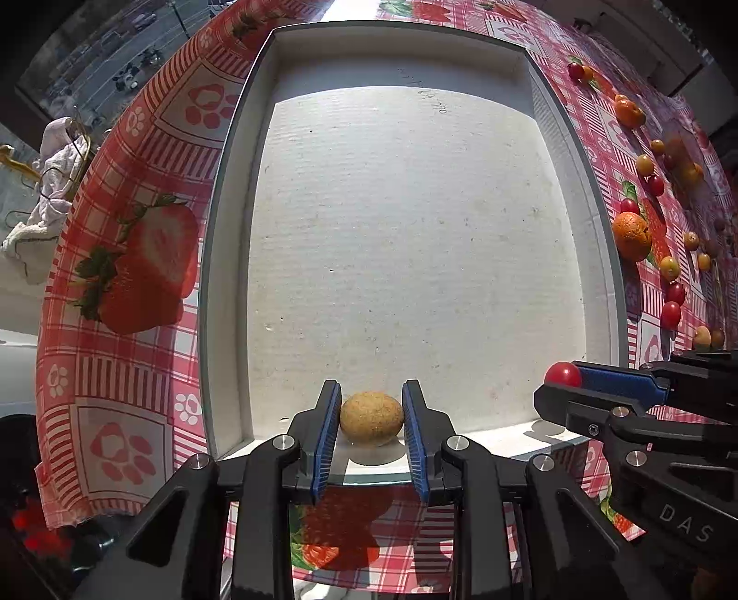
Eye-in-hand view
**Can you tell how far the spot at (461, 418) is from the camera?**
13.3 centimeters

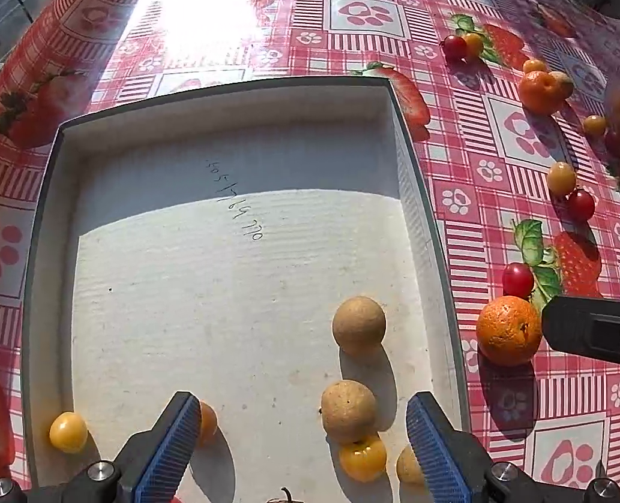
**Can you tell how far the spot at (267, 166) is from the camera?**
21.1 centimeters

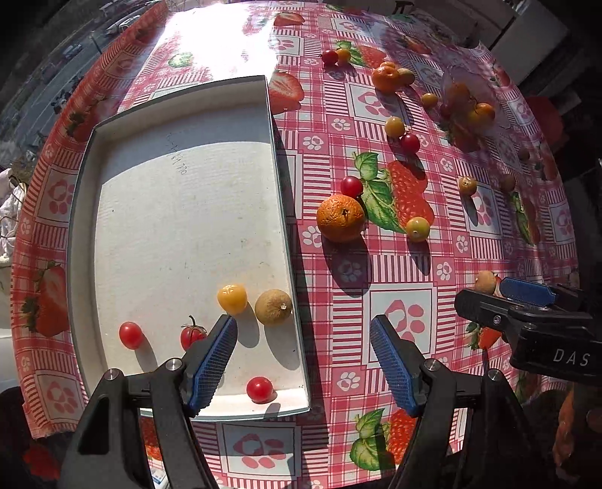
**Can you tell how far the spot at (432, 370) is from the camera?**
6.8 centimeters

